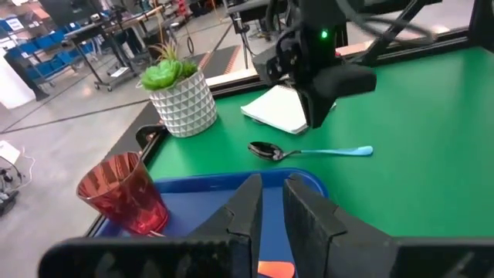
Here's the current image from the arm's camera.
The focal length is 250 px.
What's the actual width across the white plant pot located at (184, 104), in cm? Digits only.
13.9

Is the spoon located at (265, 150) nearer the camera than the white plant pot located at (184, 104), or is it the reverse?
spoon

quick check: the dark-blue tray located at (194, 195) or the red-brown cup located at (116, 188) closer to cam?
red-brown cup

